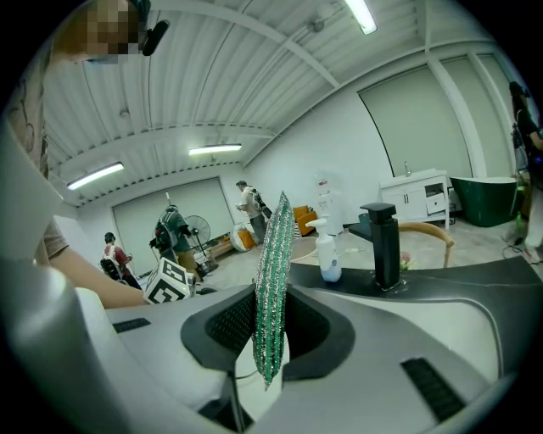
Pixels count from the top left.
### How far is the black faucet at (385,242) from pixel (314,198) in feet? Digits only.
10.0

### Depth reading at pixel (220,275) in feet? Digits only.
8.2

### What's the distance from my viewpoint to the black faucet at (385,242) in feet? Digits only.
0.6

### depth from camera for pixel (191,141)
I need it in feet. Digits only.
7.3

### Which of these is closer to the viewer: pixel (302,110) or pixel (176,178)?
pixel (302,110)

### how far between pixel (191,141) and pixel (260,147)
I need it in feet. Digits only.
6.6

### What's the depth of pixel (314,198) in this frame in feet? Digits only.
10.0

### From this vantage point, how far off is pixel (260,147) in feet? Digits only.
11.7

